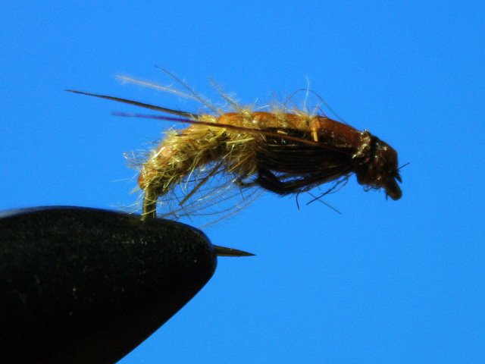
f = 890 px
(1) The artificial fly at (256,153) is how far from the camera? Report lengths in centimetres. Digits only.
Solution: 5.6
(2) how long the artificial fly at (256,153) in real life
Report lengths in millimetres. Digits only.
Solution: 21
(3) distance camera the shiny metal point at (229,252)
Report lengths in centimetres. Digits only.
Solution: 5.7
